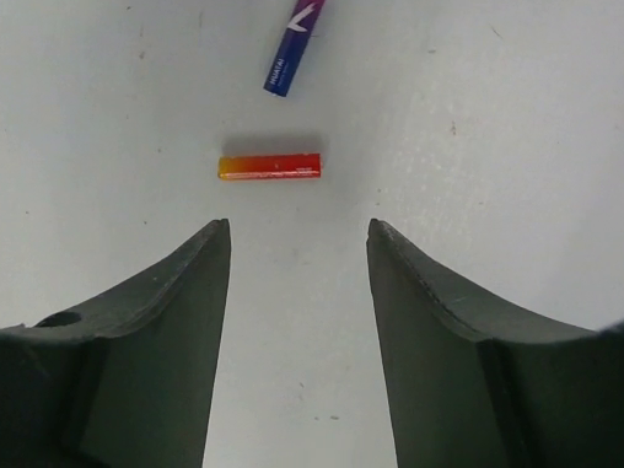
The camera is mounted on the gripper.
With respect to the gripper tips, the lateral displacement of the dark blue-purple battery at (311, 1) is 0.5 cm to the right.
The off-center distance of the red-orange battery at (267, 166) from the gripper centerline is 1.3 cm to the left.
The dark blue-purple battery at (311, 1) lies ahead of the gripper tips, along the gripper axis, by 8.6 cm.
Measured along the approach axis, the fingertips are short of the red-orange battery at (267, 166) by 4.8 cm.
